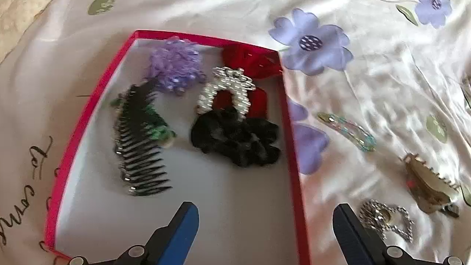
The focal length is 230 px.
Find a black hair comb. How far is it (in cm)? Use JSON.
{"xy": [137, 149], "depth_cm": 17.6}
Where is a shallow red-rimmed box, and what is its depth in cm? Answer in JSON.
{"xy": [252, 234], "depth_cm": 18.3}
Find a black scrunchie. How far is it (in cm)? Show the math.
Pixel: (217, 131)
Endpoints: (195, 121), (280, 153)
Span in the image = sqrt((280 - 195)**2 + (153 - 121)**2) = 91 px
True span ~ 8.6 cm
Distance from the camera = focal length * true span / span in the image = 230 * 8.6 / 91 = 21.7 cm
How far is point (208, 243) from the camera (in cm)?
17.0
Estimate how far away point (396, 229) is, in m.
0.219
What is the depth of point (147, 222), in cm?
16.2
